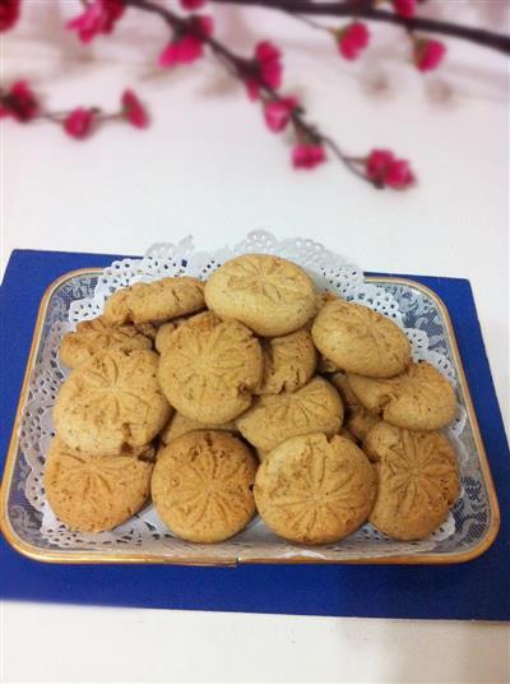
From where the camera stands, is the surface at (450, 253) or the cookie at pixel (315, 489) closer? The cookie at pixel (315, 489)
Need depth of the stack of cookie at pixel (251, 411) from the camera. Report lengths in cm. 44.3 cm
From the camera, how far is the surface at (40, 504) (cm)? 44.7 cm
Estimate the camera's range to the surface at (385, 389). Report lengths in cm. 44.6 cm
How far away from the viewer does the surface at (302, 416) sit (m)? 0.441 m
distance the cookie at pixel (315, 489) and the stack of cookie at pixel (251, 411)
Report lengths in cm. 4.7 cm
